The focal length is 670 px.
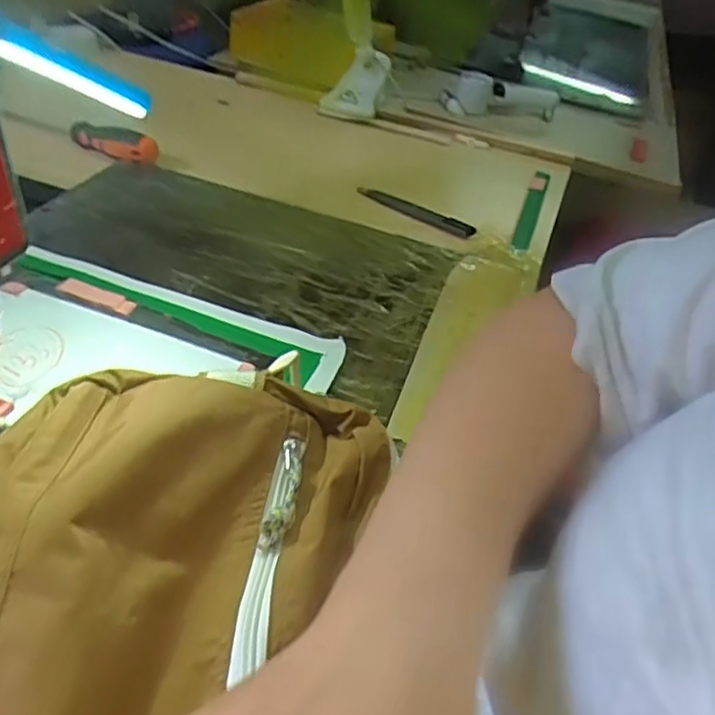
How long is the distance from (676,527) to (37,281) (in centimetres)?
51.3

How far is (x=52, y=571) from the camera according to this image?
0.266 meters

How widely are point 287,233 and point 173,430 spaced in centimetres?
36.5

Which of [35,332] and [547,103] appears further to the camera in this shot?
[547,103]

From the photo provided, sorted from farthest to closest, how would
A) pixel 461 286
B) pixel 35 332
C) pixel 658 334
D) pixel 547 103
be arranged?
pixel 547 103 > pixel 461 286 > pixel 35 332 > pixel 658 334

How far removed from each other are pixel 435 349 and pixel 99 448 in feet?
0.855

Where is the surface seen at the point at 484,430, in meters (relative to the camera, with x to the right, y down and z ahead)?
(0.063, 0.036, 0.330)

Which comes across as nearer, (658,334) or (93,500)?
(658,334)

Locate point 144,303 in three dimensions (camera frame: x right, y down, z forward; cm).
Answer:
(-17.1, -4.4, 53.6)

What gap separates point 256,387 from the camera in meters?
0.385

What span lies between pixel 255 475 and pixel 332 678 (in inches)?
7.47

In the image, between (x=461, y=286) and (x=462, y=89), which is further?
(x=462, y=89)

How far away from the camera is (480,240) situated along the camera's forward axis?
69.9cm

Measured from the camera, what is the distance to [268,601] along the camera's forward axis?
1.000ft

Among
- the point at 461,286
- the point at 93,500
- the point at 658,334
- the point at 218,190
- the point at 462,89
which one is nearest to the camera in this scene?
the point at 658,334

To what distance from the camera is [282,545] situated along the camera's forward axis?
33.0 cm

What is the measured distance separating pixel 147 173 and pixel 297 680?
0.664m

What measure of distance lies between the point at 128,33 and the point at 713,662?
4.156ft

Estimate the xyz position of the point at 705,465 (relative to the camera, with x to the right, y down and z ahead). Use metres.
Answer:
(0.107, 0.033, 0.205)

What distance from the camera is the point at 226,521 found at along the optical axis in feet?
1.092

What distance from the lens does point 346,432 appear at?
1.286 ft

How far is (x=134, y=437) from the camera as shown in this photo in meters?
0.315

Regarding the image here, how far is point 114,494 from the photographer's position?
0.980 ft
